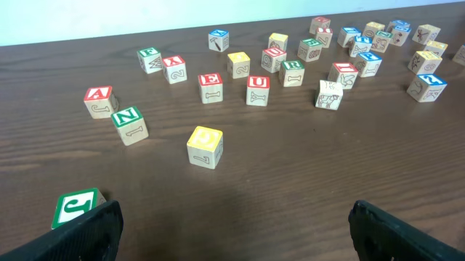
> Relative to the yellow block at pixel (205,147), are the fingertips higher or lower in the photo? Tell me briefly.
In the photo, the fingertips appear lower than the yellow block at pixel (205,147).
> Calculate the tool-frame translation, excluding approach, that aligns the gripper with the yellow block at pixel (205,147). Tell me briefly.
You'd move 1.1 in to the left and 1.9 in down.
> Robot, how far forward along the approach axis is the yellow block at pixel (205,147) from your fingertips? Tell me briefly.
Estimated 5.3 in.
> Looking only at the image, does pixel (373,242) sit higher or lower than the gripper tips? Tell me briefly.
In the image, pixel (373,242) appears lower than the gripper tips.
